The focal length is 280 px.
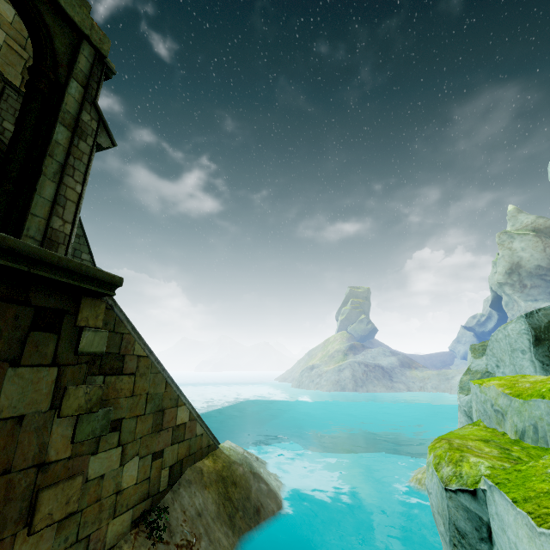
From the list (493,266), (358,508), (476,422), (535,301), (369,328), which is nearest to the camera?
(476,422)

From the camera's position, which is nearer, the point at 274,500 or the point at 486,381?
the point at 486,381

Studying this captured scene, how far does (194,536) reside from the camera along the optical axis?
537 cm

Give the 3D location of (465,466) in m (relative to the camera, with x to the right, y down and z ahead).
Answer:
(2.29, 2.30, 3.31)

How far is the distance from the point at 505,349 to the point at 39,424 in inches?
380

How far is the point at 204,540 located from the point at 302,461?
24.8 feet

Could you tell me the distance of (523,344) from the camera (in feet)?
21.5

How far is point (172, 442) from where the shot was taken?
6.07 meters

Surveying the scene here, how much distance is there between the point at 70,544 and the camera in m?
3.90

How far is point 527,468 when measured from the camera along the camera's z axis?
2709 millimetres

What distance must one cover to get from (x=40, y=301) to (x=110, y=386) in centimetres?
185

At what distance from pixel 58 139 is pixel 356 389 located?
43.2m

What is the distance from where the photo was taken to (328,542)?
22.3ft

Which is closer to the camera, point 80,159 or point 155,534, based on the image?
point 155,534

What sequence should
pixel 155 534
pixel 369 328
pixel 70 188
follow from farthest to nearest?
1. pixel 369 328
2. pixel 70 188
3. pixel 155 534

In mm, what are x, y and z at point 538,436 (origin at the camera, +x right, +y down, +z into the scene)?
(4052, 2479, 4230)

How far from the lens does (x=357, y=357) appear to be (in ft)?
166

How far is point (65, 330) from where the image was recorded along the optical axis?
4117 millimetres

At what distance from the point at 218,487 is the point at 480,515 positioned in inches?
221

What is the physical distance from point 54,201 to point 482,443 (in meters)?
9.40

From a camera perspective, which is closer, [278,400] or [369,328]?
[278,400]

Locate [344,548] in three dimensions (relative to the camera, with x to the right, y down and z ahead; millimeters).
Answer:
(1662, 6575, 6605)

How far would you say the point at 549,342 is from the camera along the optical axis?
6.30 meters
